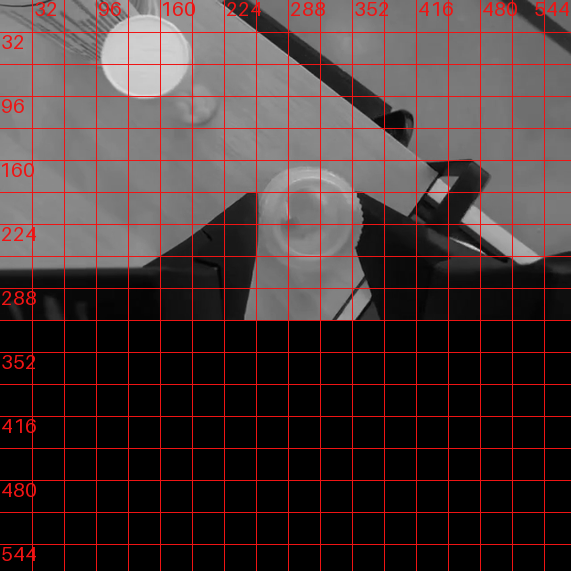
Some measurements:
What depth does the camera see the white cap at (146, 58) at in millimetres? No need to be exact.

Maybe 91 mm.

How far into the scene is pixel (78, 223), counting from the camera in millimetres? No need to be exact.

145 mm, roughly.

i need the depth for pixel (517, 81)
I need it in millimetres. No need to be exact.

About 1168 mm from the camera.

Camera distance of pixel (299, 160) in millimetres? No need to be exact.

It's 153 mm away.

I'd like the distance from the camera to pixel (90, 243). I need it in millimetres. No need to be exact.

Its depth is about 145 mm.

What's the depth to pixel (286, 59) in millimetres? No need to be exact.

Pixel (286, 59) sits about 156 mm away.

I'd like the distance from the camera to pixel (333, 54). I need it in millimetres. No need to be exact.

Depth: 1128 mm.

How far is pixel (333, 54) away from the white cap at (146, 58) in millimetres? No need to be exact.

Approximately 1128 mm.

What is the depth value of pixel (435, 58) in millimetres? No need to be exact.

1151 mm or so.

